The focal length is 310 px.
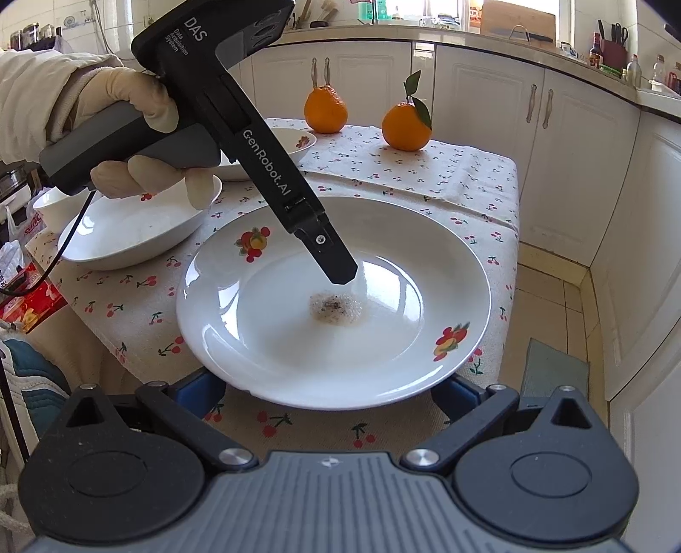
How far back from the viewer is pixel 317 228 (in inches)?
6.09

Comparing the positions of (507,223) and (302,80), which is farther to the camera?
(302,80)

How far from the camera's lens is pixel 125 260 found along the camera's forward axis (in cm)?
21.4

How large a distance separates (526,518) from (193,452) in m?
0.064

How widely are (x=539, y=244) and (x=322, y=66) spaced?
111.4cm

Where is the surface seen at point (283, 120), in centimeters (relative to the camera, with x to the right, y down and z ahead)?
(-10.5, -39.0, 64.2)

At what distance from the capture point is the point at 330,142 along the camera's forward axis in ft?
1.635

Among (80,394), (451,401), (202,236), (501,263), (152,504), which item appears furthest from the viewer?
(202,236)

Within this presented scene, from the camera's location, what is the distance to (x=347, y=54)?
3.164 feet

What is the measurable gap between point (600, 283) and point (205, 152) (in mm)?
1219

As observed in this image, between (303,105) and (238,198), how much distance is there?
1.120 metres

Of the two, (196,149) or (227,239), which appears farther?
(227,239)

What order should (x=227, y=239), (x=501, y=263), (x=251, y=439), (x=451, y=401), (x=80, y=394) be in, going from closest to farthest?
(x=80, y=394) → (x=451, y=401) → (x=251, y=439) → (x=227, y=239) → (x=501, y=263)

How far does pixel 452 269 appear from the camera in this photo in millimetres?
174

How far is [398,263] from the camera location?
0.202m

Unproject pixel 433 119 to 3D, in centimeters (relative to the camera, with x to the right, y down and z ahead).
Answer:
(37.6, -62.7, 98.4)

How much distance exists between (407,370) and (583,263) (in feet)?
4.161

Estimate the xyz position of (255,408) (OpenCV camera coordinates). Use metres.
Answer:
(-0.037, 0.058, 0.148)

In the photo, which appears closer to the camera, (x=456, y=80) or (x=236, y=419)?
(x=236, y=419)

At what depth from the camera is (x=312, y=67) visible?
106.3 centimetres

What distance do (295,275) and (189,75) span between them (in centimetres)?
13.3

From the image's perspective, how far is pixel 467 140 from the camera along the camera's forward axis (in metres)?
0.968
